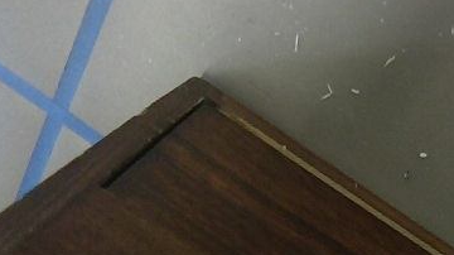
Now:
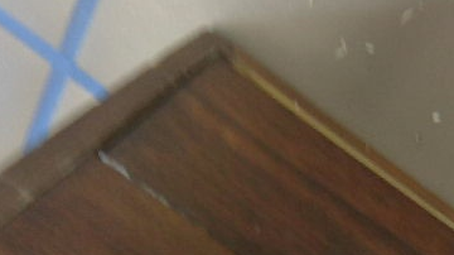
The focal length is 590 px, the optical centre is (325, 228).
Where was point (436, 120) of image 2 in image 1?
[424, 159]
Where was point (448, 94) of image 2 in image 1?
[434, 133]
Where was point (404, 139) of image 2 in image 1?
[393, 178]
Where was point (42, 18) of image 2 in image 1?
[36, 70]
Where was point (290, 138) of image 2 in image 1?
[280, 183]
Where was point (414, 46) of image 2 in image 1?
[398, 89]
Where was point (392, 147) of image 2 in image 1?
[382, 185]
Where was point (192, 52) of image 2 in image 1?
[181, 103]
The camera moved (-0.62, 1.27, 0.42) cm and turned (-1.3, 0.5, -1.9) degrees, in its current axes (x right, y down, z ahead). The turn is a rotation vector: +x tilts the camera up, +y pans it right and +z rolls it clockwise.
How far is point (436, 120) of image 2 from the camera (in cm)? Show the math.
Same point in image 1: (424, 159)
Lens distortion: small
With the camera's turn undone = (424, 159) rotated by (1.3, -0.5, 1.9) degrees = (421, 149)
Disparity in y = 149 - 120 = 29 px
Pixels from centre = 149 - 228 = -79 px
Depth = (focal length · move down - pixels from centre · move ahead) / disparity = (590 · 1.27 - (-79) · 0.42) / 29 = (749.3 - (-33.18)) / 29 = 782.48 / 29 = 27.0 cm
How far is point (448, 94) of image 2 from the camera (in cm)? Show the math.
Same point in image 1: (434, 133)
Lens distortion: small
With the camera's turn undone = (434, 133) rotated by (1.3, -0.5, 1.9) degrees = (432, 123)
Disparity in y = 123 - 94 = 29 px
Pixels from centre = 123 - 228 = -105 px
Depth = (focal length · move down - pixels from centre · move ahead) / disparity = (590 · 1.27 - (-105) · 0.42) / 29 = (749.3 - (-44.1)) / 29 = 793.4 / 29 = 27.4 cm
